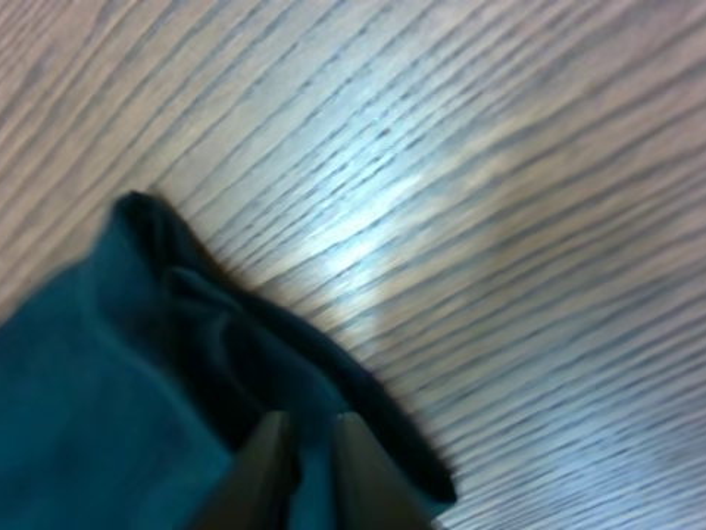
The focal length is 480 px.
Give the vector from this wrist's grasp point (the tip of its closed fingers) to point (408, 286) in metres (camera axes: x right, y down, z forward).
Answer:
(0.027, -0.027, 0.071)

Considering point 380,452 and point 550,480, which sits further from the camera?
point 550,480

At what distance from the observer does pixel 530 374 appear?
164mm

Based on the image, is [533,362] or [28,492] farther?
[28,492]

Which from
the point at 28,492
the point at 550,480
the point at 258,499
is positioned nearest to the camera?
the point at 258,499

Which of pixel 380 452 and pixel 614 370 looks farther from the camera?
pixel 614 370

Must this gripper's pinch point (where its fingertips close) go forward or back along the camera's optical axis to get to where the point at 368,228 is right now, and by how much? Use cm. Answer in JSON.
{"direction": "forward", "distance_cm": 7.0}

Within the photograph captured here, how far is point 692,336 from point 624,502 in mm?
60

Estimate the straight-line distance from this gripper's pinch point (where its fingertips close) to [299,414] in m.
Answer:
0.087

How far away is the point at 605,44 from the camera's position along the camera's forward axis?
0.471 feet

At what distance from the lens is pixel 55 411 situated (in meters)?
0.199

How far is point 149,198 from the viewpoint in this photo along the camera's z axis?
0.576 ft

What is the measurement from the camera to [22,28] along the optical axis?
173 mm

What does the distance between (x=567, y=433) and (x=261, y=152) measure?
0.462ft

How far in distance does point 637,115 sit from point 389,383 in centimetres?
11.4

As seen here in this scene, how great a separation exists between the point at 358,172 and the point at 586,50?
75mm

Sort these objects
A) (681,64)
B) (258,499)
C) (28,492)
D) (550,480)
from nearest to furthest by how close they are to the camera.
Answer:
1. (258,499)
2. (681,64)
3. (550,480)
4. (28,492)

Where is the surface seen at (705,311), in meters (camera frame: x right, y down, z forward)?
(0.105, 0.014, 0.152)

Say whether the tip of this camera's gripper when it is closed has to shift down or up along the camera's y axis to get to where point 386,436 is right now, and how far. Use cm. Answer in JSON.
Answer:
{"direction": "down", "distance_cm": 2.7}

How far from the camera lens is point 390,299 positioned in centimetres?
16.7

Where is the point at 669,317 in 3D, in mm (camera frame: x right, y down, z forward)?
(96, 16, 154)

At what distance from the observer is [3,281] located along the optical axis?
0.640ft

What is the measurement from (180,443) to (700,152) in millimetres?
202

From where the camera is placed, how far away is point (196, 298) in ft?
0.577

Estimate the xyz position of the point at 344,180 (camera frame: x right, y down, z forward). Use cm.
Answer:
(-0.3, -2.9, 16.3)

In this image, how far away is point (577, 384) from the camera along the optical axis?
16.2 cm

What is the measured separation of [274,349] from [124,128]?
0.101 metres
